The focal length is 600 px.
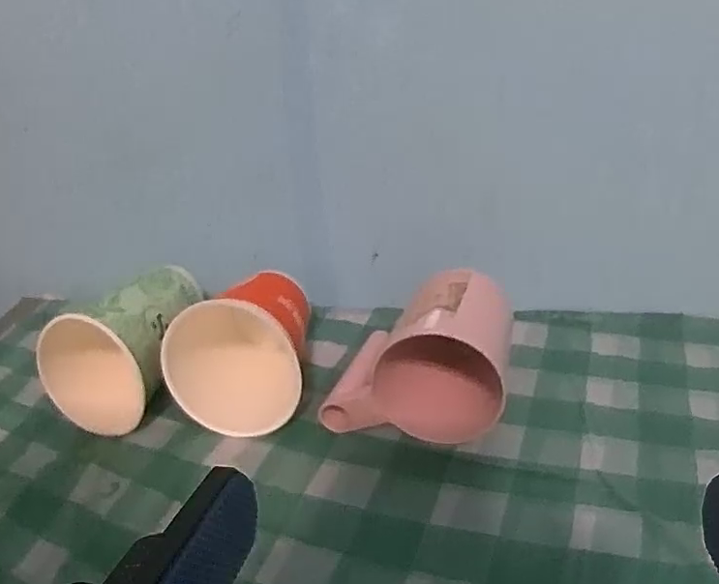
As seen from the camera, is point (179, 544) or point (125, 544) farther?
point (125, 544)

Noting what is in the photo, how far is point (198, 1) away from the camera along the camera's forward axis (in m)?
0.41

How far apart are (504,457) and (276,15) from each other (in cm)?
33.5

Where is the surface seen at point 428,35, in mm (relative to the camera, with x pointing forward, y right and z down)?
(376, 40, -173)

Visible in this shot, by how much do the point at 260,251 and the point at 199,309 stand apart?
0.522ft

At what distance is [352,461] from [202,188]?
270 mm

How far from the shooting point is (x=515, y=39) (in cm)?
35.9

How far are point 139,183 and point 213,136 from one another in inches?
3.59

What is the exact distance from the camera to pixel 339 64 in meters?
0.40

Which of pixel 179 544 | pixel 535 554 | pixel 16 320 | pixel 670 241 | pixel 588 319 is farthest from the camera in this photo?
pixel 16 320

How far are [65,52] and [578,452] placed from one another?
520mm

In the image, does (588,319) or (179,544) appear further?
(588,319)

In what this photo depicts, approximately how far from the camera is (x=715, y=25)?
12.20 inches

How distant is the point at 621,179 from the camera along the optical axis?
380mm

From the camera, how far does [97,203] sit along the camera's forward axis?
0.52 meters

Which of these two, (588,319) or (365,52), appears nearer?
(365,52)

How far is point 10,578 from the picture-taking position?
0.859ft

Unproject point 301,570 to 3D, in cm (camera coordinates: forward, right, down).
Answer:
(26.1, -3.2, 13.0)

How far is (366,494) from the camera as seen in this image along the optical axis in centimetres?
30.2

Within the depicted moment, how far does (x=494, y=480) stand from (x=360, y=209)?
23.1cm

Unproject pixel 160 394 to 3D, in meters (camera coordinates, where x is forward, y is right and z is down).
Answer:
(0.404, -0.143, 0.070)

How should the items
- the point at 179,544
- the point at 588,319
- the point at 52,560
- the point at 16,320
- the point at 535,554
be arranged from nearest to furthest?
the point at 179,544 < the point at 535,554 < the point at 52,560 < the point at 588,319 < the point at 16,320

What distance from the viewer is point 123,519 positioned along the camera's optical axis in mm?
299
